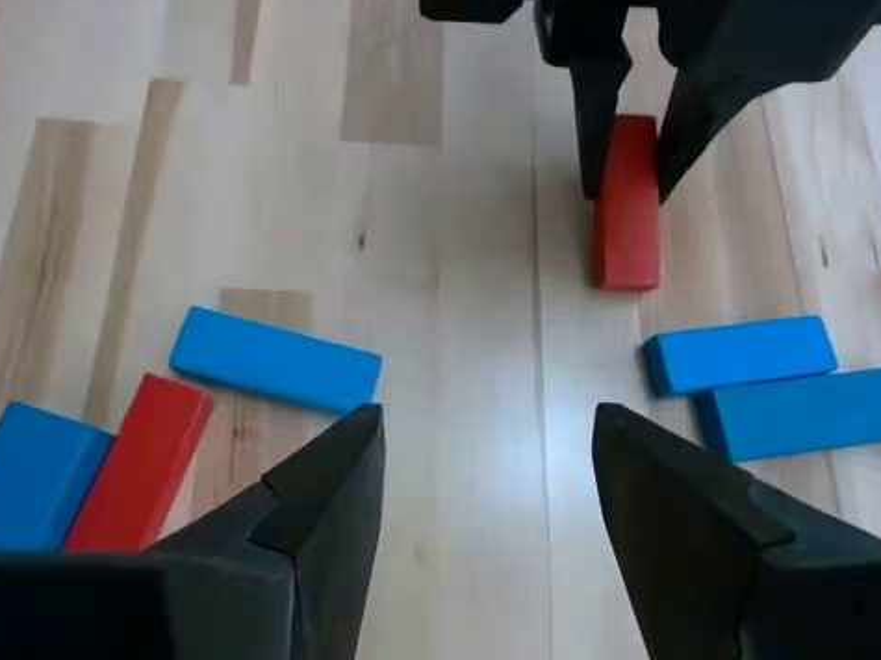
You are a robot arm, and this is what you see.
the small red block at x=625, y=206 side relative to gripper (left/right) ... right
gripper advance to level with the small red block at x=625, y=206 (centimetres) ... 15.9
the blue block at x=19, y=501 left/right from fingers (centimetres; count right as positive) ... -13.9
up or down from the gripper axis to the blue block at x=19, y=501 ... down
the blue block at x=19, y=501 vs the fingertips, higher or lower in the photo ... lower
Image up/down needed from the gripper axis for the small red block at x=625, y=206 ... up
